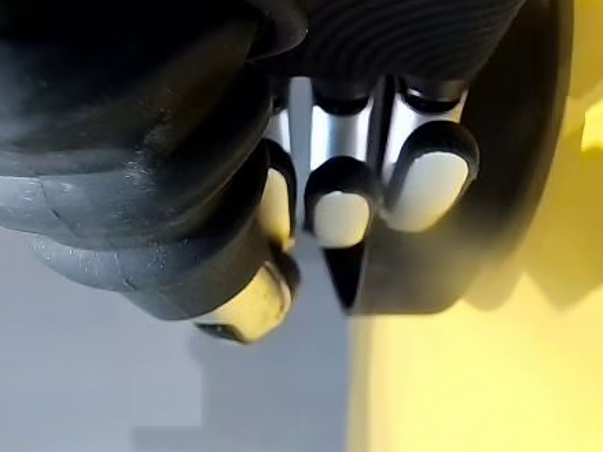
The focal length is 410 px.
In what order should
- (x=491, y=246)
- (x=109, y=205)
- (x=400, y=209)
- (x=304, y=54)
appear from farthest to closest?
(x=491, y=246)
(x=400, y=209)
(x=304, y=54)
(x=109, y=205)

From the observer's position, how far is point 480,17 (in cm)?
7.5

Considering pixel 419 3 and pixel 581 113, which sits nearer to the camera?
pixel 419 3

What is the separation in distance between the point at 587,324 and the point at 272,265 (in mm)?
112

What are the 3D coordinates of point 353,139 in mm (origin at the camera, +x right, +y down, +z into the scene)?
(14, -24, 118)

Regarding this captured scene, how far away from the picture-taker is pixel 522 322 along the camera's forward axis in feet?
0.567

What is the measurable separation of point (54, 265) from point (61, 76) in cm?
4.0

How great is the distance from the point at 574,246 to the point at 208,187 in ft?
0.450

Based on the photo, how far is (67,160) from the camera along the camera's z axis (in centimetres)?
5.2

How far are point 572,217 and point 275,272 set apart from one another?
0.357 ft

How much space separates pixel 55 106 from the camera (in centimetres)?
4.4

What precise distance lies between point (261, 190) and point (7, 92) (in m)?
0.045

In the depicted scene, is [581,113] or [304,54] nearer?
[304,54]

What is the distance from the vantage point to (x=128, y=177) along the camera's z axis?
0.056m

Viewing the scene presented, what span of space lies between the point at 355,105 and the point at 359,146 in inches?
0.47

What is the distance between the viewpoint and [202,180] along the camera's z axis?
6.0cm

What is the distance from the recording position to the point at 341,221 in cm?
12.0

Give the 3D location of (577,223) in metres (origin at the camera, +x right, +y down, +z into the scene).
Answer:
(0.093, -0.001, 0.146)

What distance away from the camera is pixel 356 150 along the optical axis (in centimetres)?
11.9

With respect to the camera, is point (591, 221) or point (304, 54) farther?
point (591, 221)

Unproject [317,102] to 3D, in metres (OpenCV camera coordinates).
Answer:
(0.004, -0.034, 0.117)

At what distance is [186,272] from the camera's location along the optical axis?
72mm

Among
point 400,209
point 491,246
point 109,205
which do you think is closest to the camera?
point 109,205
